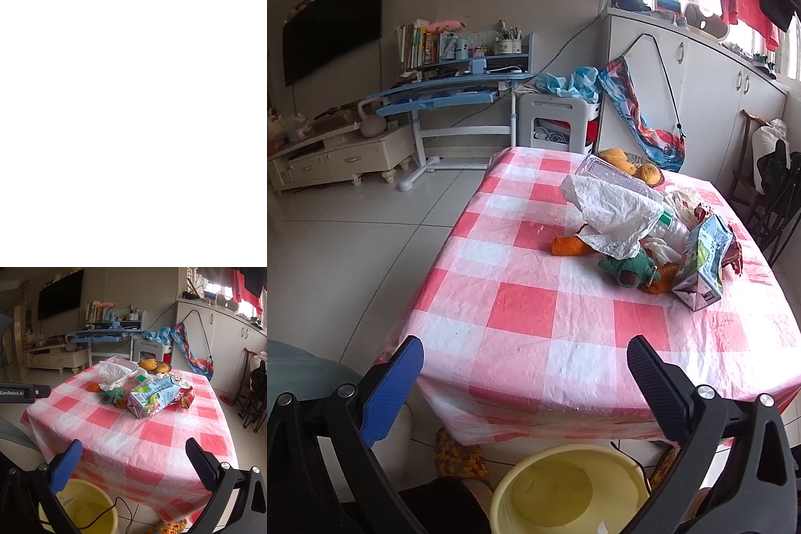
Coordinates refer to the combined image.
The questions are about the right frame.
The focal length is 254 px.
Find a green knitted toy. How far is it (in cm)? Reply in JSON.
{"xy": [624, 270], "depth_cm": 23.8}
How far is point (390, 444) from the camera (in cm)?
33.4
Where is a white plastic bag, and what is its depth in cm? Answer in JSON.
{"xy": [612, 209], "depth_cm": 25.2}
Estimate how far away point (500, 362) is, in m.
0.187
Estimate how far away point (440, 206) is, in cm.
114.4
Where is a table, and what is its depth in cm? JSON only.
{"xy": [525, 308], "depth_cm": 22.7}
